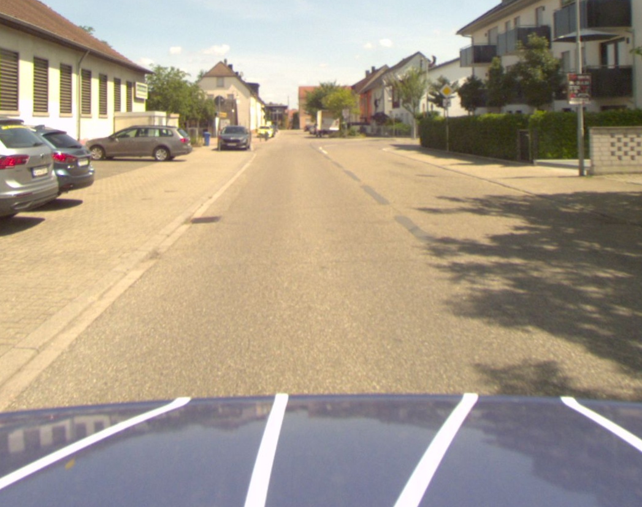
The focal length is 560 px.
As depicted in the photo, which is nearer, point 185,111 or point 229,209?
point 229,209

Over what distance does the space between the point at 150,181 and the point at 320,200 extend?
19.9ft

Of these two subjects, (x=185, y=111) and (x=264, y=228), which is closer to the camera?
(x=264, y=228)

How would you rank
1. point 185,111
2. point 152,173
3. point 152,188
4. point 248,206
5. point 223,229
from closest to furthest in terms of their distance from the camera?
point 223,229
point 248,206
point 152,188
point 152,173
point 185,111

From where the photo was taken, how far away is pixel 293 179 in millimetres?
16217

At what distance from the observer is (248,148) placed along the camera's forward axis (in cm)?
3216

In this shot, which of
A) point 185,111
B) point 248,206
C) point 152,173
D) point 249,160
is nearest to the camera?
point 248,206

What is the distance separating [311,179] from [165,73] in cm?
3014

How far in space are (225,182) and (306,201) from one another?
3.96 m

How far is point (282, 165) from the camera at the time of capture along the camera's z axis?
2177 centimetres

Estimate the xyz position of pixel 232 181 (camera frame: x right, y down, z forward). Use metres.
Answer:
(-2.55, -2.00, 16.11)

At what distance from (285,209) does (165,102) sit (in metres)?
34.5

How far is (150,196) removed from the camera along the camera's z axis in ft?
42.3

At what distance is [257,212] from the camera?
34.7ft

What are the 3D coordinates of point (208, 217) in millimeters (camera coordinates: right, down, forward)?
(-2046, -615, 10241)

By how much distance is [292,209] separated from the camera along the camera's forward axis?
37.3 ft

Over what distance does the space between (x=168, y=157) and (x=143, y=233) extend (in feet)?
48.2

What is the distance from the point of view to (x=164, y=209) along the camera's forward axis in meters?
10.7

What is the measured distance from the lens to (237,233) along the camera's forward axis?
872 cm

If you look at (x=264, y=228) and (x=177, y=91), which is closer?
(x=264, y=228)

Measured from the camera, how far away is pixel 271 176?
17.2m

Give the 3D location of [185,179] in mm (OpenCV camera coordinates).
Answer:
(-3937, -2054, 16084)

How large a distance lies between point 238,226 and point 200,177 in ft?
26.7
